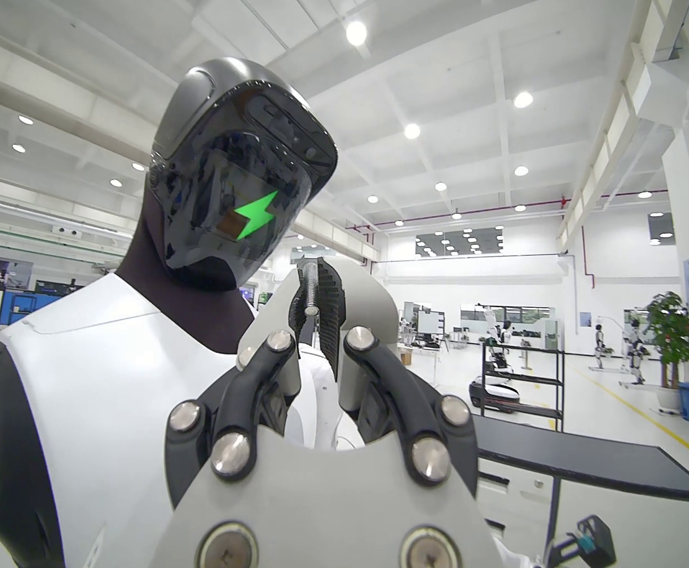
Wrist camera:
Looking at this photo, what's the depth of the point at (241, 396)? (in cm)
6.9 cm
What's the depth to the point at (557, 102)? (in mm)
3513 mm
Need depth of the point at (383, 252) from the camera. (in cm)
780.8 cm
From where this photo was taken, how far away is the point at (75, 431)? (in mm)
153 mm
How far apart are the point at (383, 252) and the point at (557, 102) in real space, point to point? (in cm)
500.9 cm
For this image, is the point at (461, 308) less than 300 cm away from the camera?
No
